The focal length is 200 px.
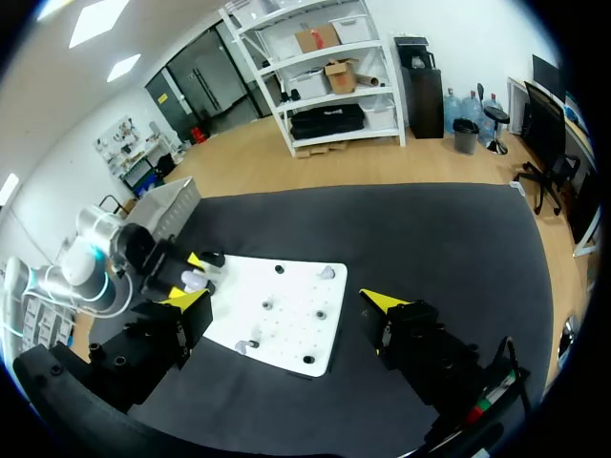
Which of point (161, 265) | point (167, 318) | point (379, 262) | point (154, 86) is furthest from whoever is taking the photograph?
point (154, 86)

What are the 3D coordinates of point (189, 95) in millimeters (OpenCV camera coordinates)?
(-2182, -2700, 3251)

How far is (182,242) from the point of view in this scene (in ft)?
1.572

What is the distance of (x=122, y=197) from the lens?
2852 millimetres

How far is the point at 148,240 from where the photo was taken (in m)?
0.304

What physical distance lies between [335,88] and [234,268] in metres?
1.602

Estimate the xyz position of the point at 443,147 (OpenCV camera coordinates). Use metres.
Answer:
(1.389, -0.698, 1.382)

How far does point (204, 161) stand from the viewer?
3130mm

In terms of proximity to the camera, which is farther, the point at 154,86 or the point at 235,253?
the point at 154,86

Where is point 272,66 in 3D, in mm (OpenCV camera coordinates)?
(-167, -1312, 1311)

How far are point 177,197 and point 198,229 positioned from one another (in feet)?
0.381

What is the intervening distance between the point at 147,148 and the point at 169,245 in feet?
15.217

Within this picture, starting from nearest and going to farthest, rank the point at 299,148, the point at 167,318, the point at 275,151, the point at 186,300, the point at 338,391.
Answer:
the point at 167,318
the point at 186,300
the point at 338,391
the point at 299,148
the point at 275,151

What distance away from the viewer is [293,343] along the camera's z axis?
22.7 centimetres

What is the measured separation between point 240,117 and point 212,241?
13.123ft

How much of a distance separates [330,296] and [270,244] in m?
0.154

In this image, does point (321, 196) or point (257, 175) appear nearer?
point (321, 196)

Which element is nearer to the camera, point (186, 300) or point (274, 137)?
point (186, 300)

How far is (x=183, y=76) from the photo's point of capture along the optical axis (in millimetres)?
2897

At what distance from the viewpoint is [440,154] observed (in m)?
1.347

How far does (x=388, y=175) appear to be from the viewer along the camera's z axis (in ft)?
4.671

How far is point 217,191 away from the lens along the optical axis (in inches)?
87.36

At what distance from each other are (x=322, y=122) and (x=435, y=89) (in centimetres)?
117.4
